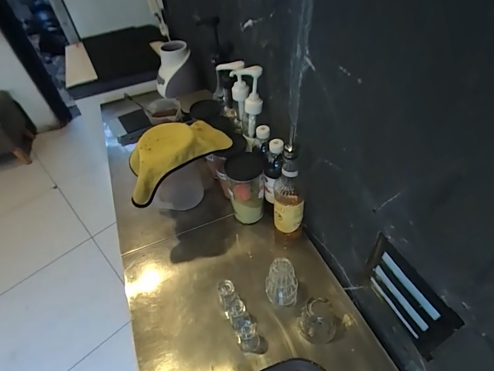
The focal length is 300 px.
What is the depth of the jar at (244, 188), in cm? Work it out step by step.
Opposite edges: (245, 152), (245, 224)
Physical span ≈ 18.5 cm
Span in the image = 224 − 152 = 72 px
Distance from the camera = focal length × physical span ÷ span in the image = 300 × 18.5 ÷ 72 = 77.1 cm
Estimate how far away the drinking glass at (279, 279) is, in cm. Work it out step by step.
Opposite edges: (281, 257), (281, 306)
Physical span ≈ 10.5 cm
Span in the image = 306 − 257 = 49 px
Distance from the camera = focal length × physical span ÷ span in the image = 300 × 10.5 ÷ 49 = 64.3 cm
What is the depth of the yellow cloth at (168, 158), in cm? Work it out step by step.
Opposite edges: (132, 202), (227, 135)
Physical span ≈ 29.9 cm
Span in the image = √((227 − 132)² + (202 − 135)²) = 116 px
Distance from the camera = focal length × physical span ÷ span in the image = 300 × 29.9 ÷ 116 = 77.3 cm
